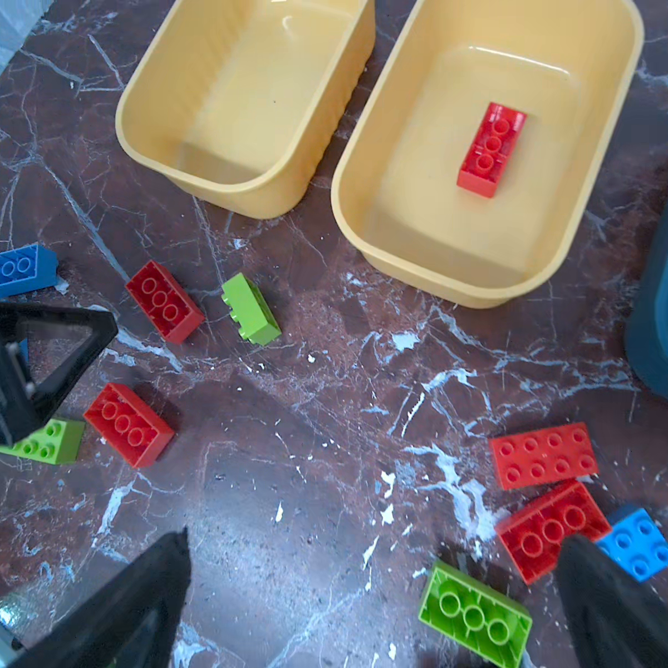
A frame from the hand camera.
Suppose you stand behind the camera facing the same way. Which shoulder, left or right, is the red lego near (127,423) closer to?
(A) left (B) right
(A) left
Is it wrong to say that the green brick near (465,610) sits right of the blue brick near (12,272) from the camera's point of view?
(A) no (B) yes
(A) no
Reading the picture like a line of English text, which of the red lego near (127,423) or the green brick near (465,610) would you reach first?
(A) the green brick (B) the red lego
(B) the red lego
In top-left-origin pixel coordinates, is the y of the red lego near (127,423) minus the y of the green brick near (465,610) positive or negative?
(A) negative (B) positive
(A) negative
